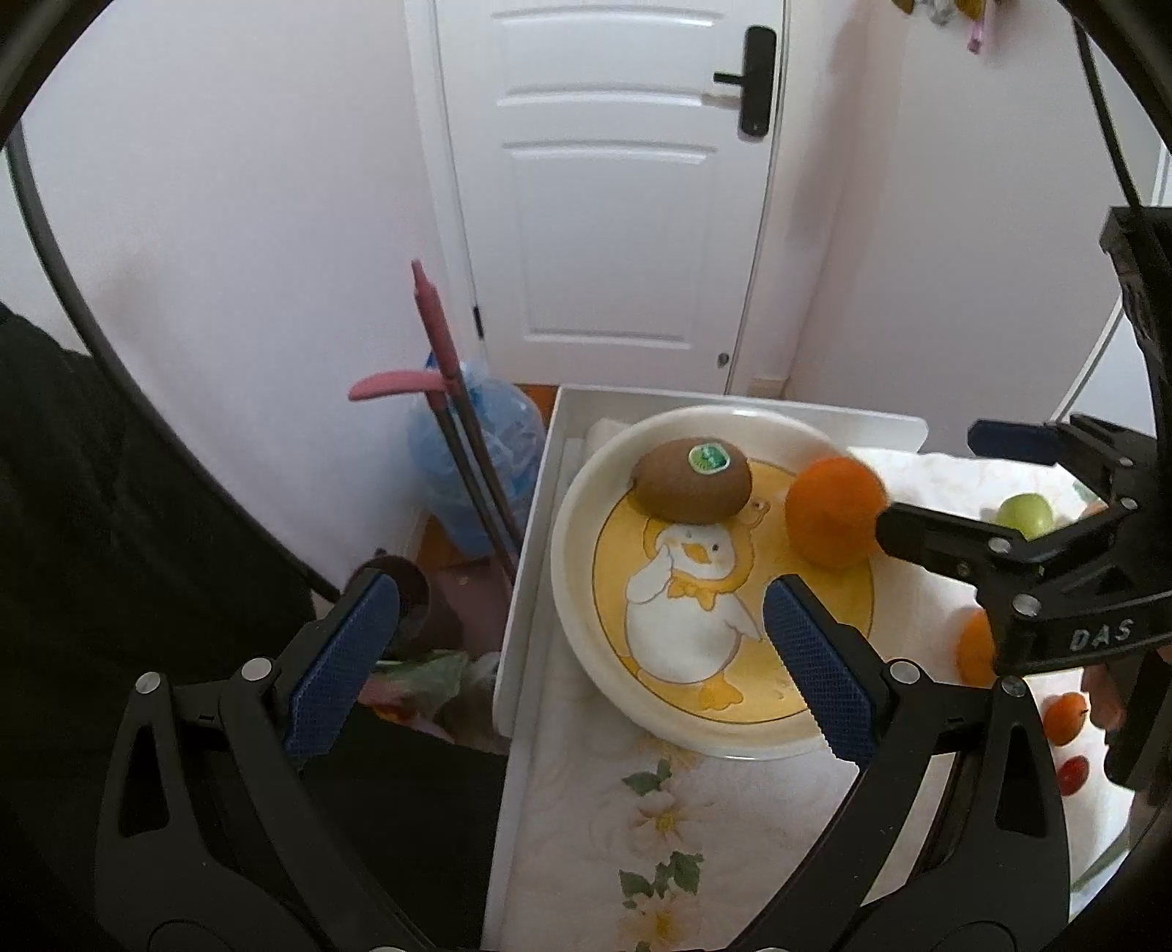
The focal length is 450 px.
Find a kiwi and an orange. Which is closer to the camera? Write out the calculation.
Kiwi: at (697, 480), depth ≈ 22.0 cm
Orange: at (836, 500), depth ≈ 19.6 cm
Comparison: 19.6 < 22.0
Closer to the camera: orange
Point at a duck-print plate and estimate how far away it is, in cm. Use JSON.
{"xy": [657, 603], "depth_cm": 21.2}
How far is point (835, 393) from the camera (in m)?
0.953
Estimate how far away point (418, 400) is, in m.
0.847
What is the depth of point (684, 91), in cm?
71.4
